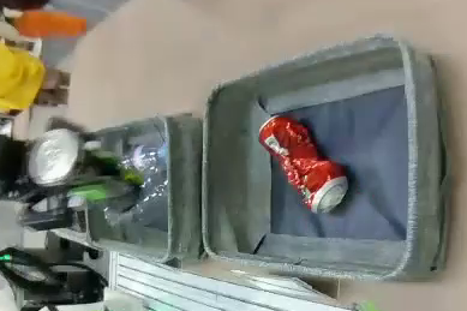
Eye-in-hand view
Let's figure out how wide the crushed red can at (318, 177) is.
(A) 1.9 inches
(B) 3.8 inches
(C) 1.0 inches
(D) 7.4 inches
A
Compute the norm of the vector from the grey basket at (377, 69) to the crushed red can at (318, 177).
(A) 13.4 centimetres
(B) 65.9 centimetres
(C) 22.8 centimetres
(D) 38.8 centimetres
A
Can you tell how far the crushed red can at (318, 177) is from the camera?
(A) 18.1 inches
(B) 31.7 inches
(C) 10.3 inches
A
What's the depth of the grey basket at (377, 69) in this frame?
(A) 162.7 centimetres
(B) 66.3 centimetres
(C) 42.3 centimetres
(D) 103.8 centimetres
C
